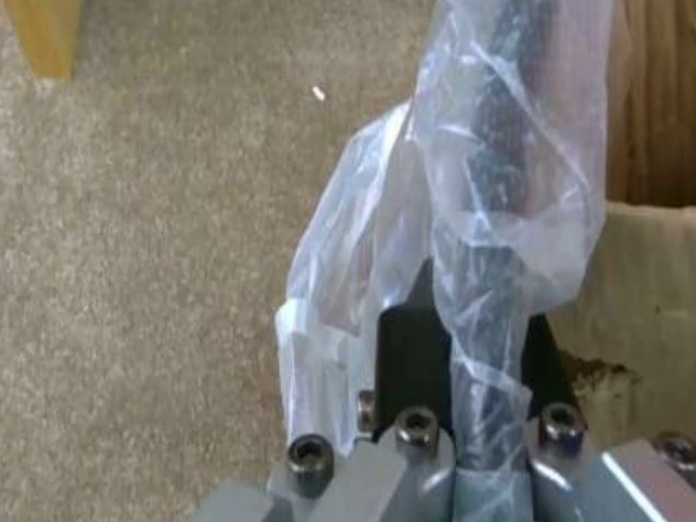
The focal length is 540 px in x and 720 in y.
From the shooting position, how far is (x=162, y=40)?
1.447 ft

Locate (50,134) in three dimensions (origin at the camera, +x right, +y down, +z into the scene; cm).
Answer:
(-20.8, -6.6, 40.4)

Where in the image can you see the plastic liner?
(502,121)

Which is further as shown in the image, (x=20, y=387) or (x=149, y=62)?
(x=149, y=62)

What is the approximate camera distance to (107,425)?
341mm

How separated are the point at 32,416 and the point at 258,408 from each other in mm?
132

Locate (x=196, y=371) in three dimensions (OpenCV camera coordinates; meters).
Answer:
(-0.096, 0.054, 0.356)

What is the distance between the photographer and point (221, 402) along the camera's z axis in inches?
13.82

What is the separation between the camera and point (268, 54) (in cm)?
44.7

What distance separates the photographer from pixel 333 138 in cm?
42.7

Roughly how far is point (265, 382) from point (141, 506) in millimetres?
90

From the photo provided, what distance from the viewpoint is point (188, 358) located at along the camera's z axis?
359 mm

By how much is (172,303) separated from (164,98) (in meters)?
0.13

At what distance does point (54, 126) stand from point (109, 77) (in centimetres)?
4.7

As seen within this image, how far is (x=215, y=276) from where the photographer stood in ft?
1.25

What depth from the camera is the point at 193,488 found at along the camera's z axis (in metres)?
0.33

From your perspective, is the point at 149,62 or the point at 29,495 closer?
the point at 29,495

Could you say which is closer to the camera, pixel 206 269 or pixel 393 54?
pixel 206 269
